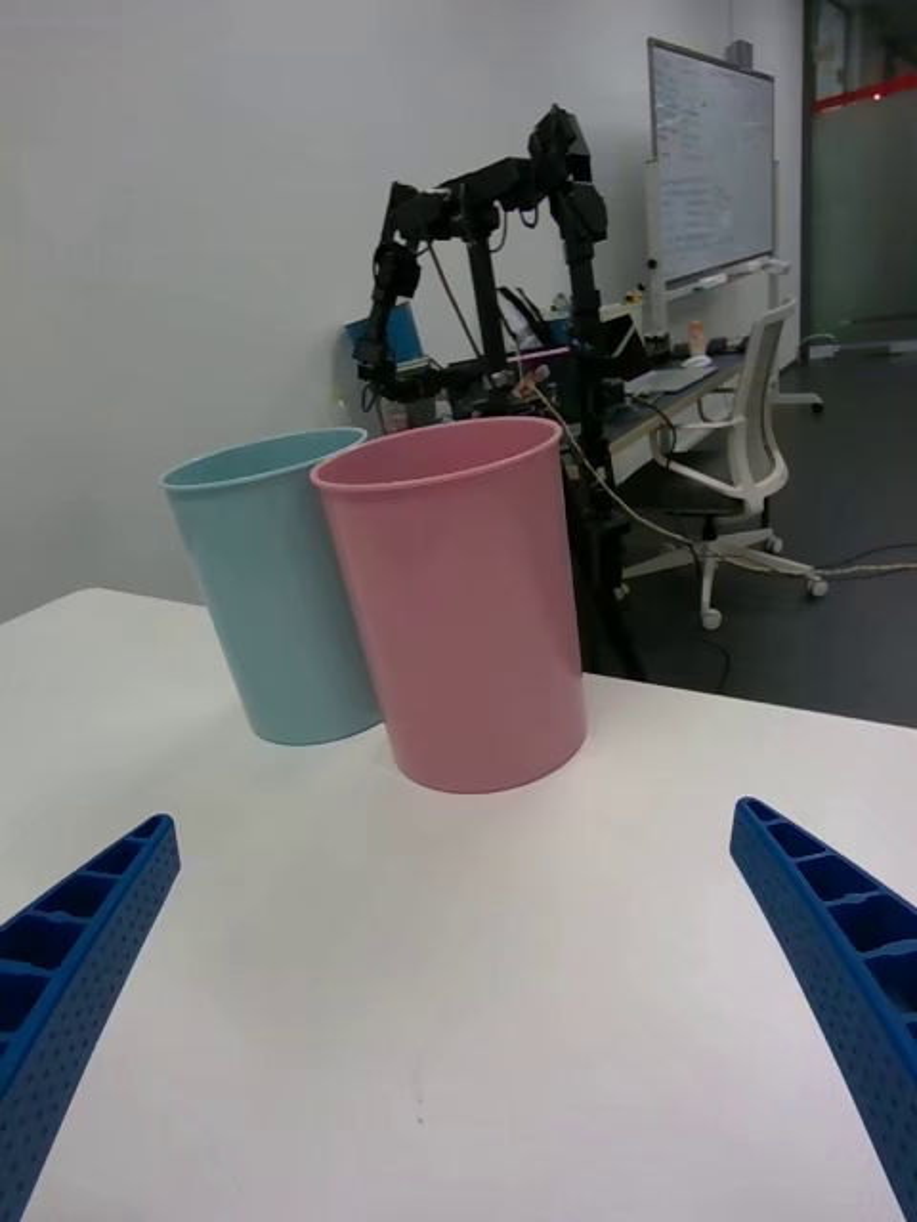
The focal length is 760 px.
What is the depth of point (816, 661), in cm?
207.6
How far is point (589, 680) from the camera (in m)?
0.620
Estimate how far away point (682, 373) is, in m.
2.499
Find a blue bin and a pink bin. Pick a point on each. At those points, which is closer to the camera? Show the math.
Blue bin: pixel (277, 583), depth: about 54.5 cm
Pink bin: pixel (461, 604), depth: about 44.7 cm
Comparison: 44.7 < 54.5
Closer to the camera: pink bin
